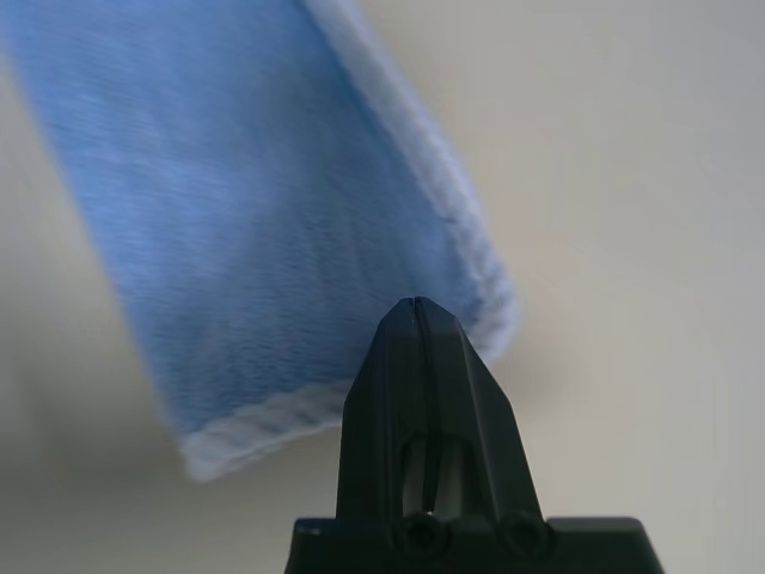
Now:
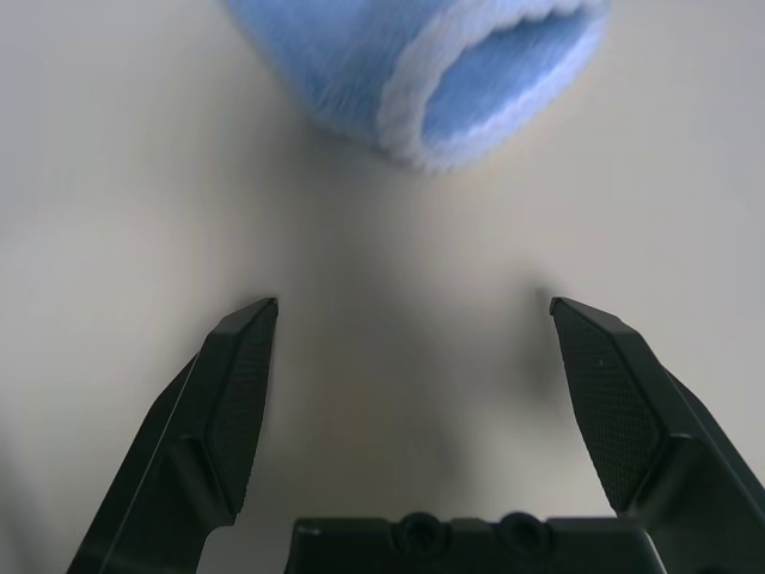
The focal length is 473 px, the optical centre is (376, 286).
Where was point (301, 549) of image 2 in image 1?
on the gripper
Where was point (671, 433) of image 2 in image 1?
on the gripper
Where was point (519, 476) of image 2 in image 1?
out of view
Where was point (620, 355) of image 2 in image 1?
on the gripper
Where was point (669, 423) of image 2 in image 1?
on the gripper
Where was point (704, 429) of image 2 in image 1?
on the gripper
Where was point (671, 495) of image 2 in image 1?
on the gripper
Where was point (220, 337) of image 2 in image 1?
on the gripper
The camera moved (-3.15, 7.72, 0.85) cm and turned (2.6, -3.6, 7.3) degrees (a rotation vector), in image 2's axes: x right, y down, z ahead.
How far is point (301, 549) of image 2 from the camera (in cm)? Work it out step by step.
Same point in image 1: it moves with the camera, so can't triangulate
Depth by eye ~ 6.2 cm
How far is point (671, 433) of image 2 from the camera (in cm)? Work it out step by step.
Same point in image 1: it moves with the camera, so can't triangulate
Depth by eye ~ 7.6 cm
